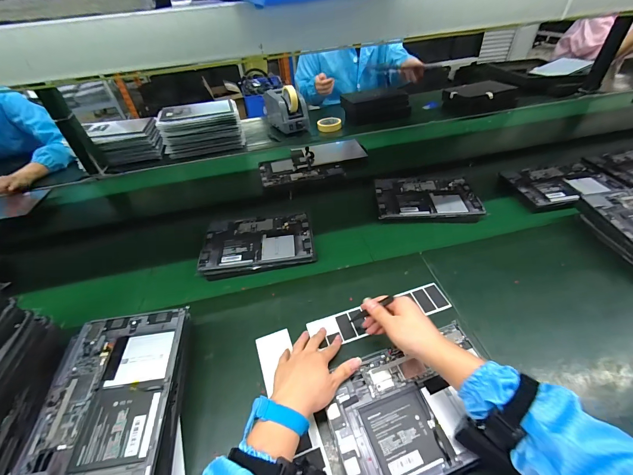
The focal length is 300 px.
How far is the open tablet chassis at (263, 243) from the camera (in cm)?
69.5
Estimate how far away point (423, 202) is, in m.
0.762
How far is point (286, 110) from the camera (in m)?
1.109
